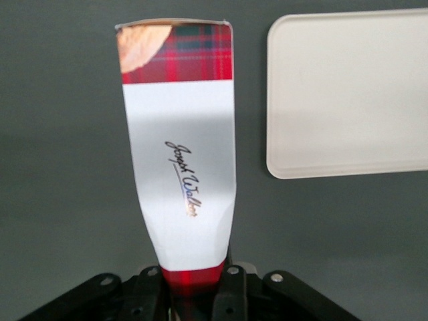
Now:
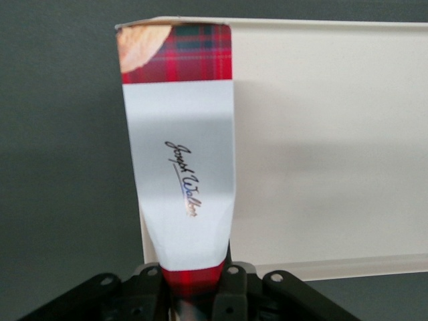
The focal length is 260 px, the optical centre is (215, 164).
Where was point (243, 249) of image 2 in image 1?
[325, 162]
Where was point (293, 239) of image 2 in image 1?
[355, 158]
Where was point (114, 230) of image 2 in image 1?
[250, 147]
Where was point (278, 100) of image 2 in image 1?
[355, 69]
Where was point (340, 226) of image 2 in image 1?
[386, 151]
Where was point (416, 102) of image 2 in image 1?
out of view
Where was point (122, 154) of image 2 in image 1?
[262, 99]
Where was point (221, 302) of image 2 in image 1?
on the gripper
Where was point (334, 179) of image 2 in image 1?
[384, 120]
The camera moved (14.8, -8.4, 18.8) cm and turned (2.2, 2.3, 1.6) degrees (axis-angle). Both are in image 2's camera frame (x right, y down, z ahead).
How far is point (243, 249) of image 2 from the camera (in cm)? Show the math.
Same point in image 1: (325, 162)
Lens distortion: small
Without the rotation = (325, 162) rotated by (-2.2, -2.3, -1.6) degrees = (313, 169)
Parallax in y = 169 - 249 = -80 px
Pixels from centre = 169 - 164 = 5 px
Depth = (focal length · move down - pixels from centre · move ahead) / parallax = (260 · (-8.4) - 5 · 18.8) / (-80) = (-2184 - 94) / (-80) = -2278 / (-80) = 28.5 cm
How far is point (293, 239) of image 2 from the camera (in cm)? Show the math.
Same point in image 1: (355, 158)
Lens distortion: small
Without the rotation = (355, 158) rotated by (-2.2, -2.3, -1.6) degrees = (342, 164)
Parallax in y = 164 - 239 = -75 px
Pixels from centre = 164 - 164 = 0 px
Depth = (focal length · move down - pixels from centre · move ahead) / parallax = (260 · (-8.4) - 0 · 18.8) / (-75) = (-2184 - 0) / (-75) = -2184 / (-75) = 29.1 cm
